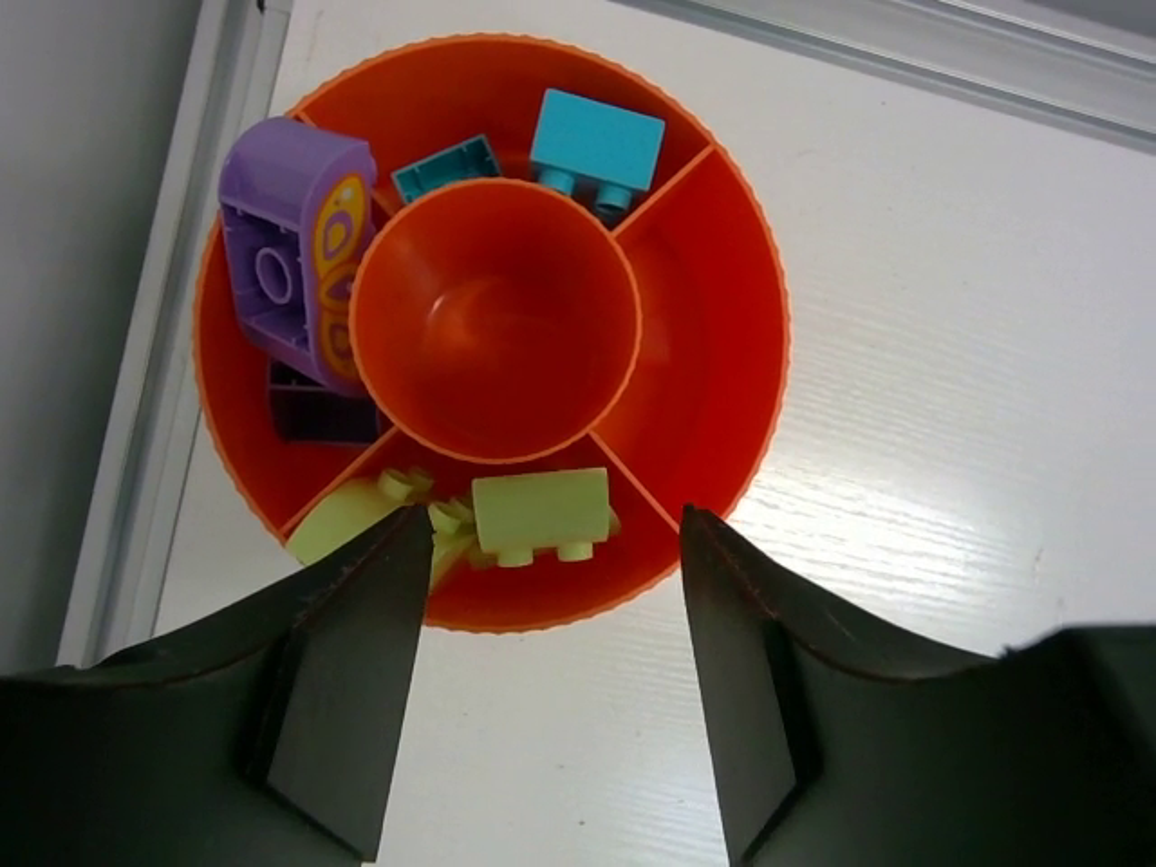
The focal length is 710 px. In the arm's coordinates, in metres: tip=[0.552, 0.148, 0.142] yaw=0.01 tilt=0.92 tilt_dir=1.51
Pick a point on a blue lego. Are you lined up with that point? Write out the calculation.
Blue lego: at (591, 145)
Where the gripper would land, going straight down: (548, 516)
Gap right in the image: about 0.012 m
Gap up in the image: about 0.094 m
Image right, in the arm's axes = (cos(yaw), sin(yaw)) = (cos(0.01), sin(0.01)) = (1.000, 0.010)
Image up, in the arm's axes = (-sin(yaw), cos(yaw)) = (-0.010, 1.000)
Move = gap right * image right + gap up * image up = 0.012 * (1.000, 0.010) + 0.094 * (-0.010, 1.000) = (0.011, 0.094) m
Target = tip + move = (0.552, 0.148) + (0.011, 0.094) = (0.563, 0.242) m
Length of the move = sqrt(0.011^2 + 0.094^2) = 0.095 m
Lined up (within 0.02 m)? 0.095 >= 0.02, so no
